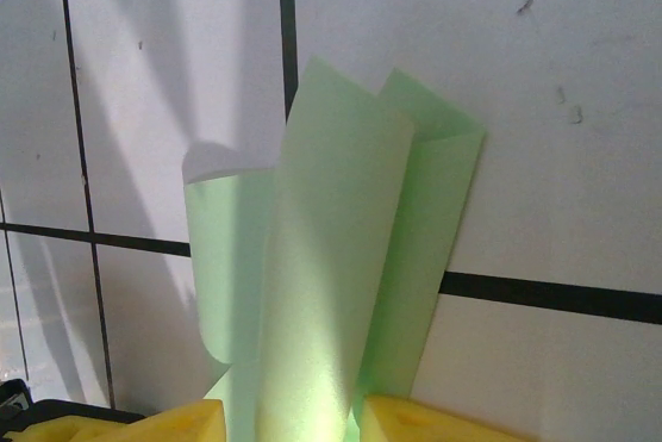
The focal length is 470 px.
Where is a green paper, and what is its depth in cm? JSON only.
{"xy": [341, 172], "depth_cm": 7.4}
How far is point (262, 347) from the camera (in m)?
0.093
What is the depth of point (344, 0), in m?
0.084
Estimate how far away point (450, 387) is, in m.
0.082
